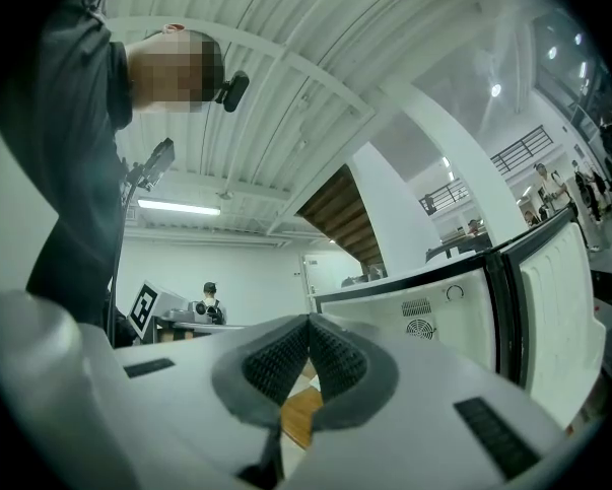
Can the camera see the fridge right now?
Yes.
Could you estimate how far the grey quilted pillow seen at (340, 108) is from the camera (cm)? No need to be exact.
Can't see any grey quilted pillow.
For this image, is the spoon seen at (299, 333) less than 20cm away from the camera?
Spoon not found.
